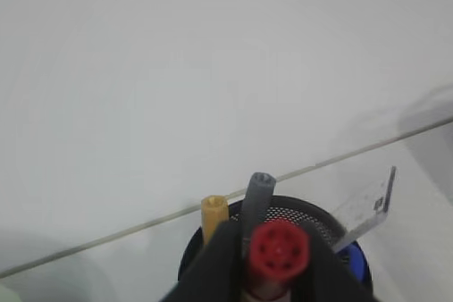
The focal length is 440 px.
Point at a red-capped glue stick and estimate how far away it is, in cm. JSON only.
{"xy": [277, 249], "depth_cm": 9.2}
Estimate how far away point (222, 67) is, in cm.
43.8
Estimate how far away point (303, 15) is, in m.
0.504
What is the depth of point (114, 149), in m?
0.363
